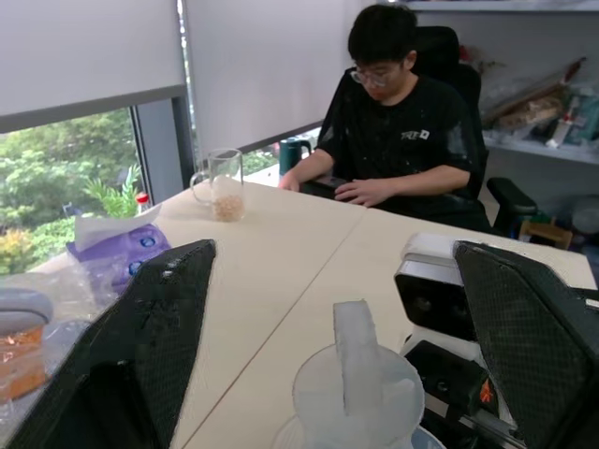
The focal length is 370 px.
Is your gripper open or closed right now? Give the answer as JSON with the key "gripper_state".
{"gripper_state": "open"}
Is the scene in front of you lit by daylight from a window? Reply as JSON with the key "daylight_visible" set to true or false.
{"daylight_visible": true}
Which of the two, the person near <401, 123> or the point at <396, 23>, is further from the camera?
the person near <401, 123>
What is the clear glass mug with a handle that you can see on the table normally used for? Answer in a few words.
Holding drinks
